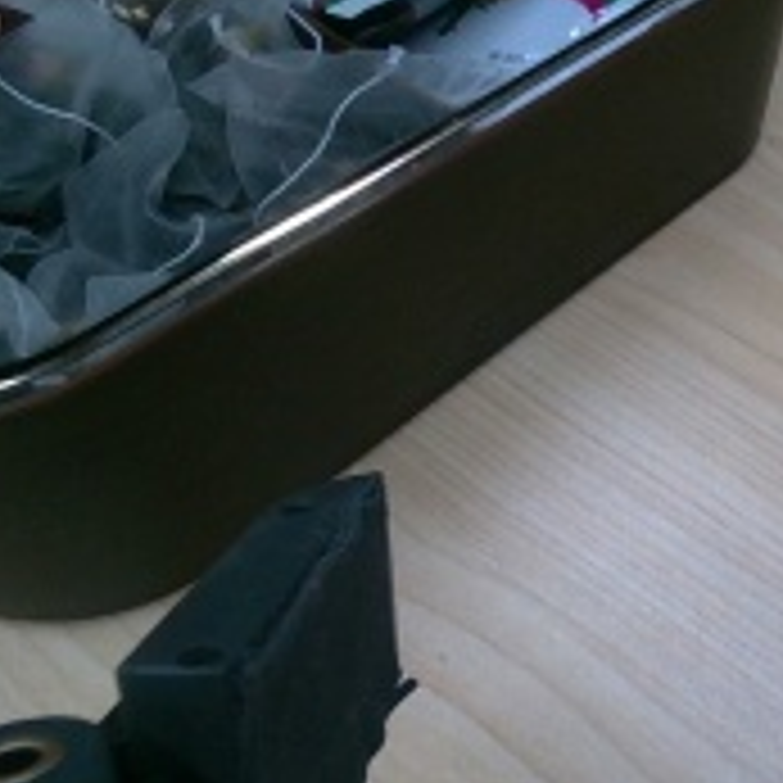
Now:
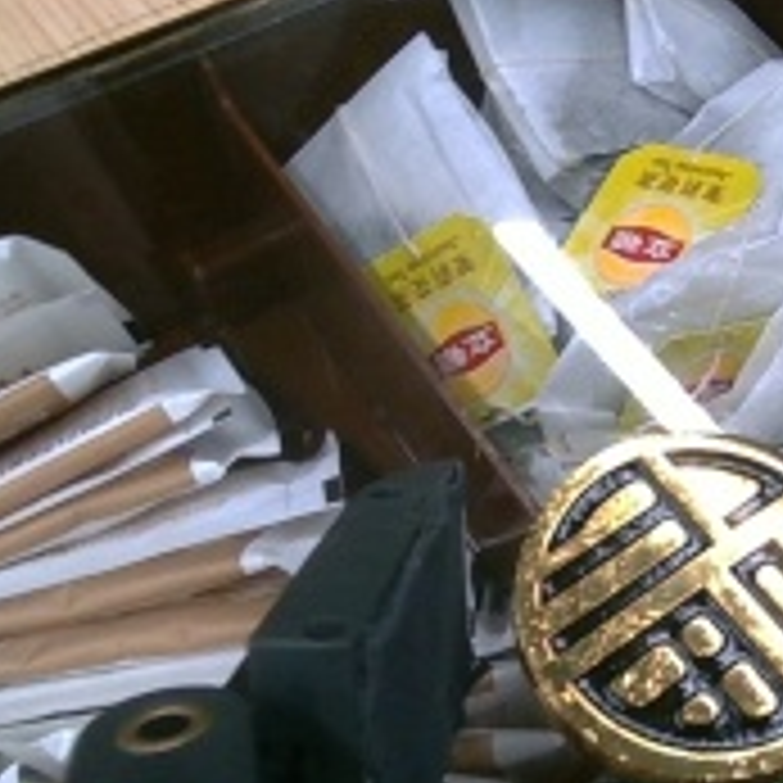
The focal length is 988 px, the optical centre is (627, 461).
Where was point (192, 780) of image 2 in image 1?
on the gripper
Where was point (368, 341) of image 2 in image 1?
out of view
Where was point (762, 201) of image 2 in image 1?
out of view
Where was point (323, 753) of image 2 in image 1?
on the gripper
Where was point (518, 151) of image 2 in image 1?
out of view
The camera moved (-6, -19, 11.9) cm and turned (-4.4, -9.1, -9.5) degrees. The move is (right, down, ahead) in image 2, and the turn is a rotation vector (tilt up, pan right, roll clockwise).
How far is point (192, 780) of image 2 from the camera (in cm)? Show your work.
Same point in image 1: it moves with the camera, so can't triangulate
Depth by eye ≈ 5.9 cm
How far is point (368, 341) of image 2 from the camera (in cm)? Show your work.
Same point in image 1: out of view, so can't triangulate
Depth by eye ≈ 15.3 cm
